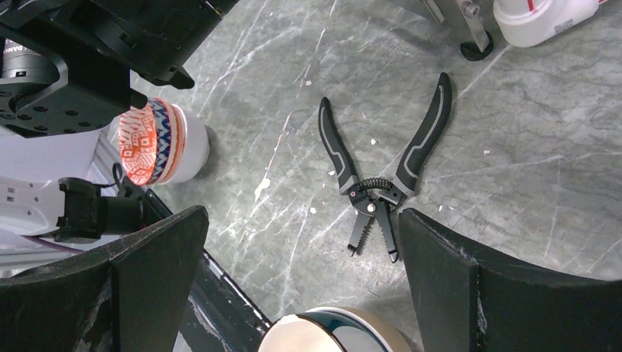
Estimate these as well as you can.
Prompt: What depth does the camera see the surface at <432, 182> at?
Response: 27.2 centimeters

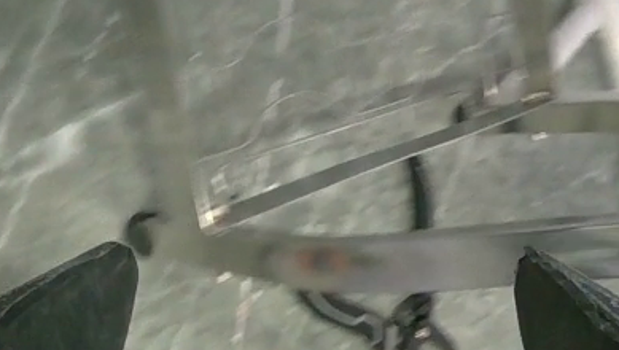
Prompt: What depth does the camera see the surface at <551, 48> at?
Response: 46.4 centimeters

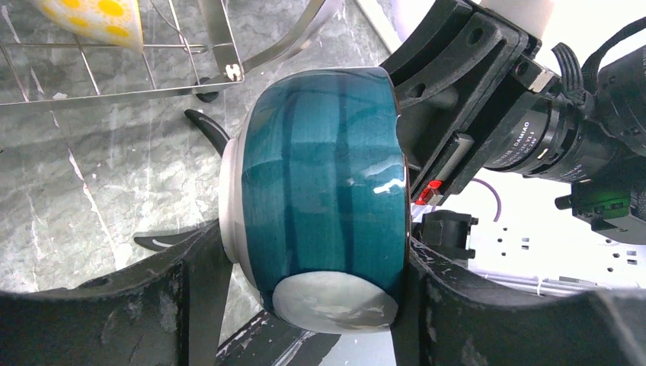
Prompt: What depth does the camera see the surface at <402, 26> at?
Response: 68.8 centimeters

